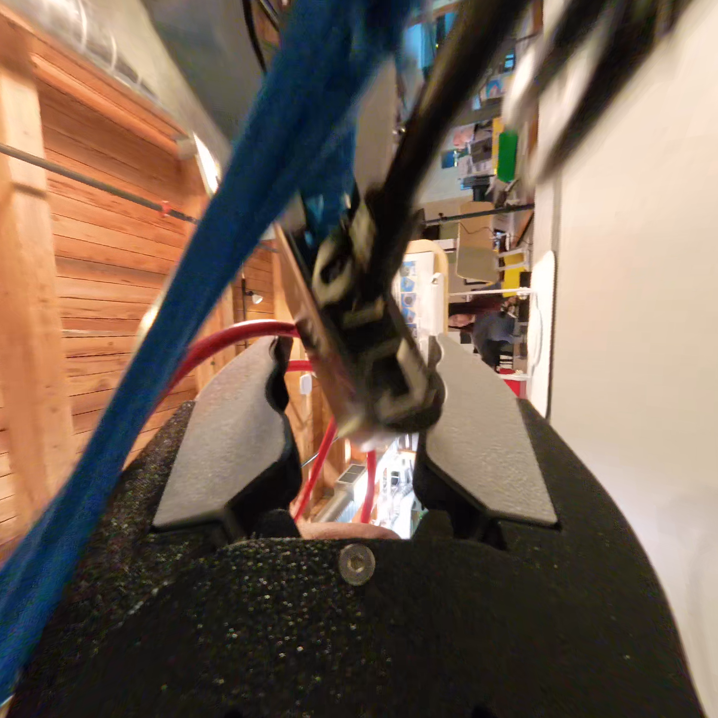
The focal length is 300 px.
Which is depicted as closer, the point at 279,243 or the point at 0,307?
the point at 279,243

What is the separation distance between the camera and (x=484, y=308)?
213.4 cm

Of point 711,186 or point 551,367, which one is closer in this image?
point 711,186

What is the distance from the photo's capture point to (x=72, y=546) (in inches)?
2.13

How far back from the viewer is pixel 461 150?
169.91 inches

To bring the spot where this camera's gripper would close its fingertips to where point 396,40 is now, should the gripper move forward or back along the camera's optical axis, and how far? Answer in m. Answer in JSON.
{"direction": "back", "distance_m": 0.098}

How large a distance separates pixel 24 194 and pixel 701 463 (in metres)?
2.44

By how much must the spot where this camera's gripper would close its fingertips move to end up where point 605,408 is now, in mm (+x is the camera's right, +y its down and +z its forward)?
(183, 47, 80)

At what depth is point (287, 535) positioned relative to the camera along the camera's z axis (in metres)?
0.06

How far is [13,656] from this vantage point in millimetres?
52

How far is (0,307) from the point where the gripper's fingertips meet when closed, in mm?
2422

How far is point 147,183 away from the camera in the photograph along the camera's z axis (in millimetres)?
2410

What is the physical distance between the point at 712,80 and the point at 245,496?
0.24 meters

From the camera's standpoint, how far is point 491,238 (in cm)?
193.3

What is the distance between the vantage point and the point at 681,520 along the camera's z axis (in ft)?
0.46

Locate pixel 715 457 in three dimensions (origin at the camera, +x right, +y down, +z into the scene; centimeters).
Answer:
(14.3, 3.9, 12.1)

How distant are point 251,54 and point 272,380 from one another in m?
0.07

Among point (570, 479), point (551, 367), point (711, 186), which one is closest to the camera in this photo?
point (570, 479)

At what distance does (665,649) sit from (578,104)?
1.329ft

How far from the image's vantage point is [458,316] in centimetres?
231.5

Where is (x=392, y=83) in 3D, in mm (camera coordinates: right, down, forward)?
(8, -68, 74)

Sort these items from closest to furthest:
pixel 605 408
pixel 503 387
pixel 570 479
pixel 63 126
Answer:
pixel 570 479, pixel 503 387, pixel 605 408, pixel 63 126

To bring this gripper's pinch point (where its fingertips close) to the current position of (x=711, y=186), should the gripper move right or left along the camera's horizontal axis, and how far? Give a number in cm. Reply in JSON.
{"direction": "right", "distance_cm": 14.9}

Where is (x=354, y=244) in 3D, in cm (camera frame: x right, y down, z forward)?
(-0.1, -2.6, 6.9)

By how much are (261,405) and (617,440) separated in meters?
0.24

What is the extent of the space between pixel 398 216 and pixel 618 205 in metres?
0.24
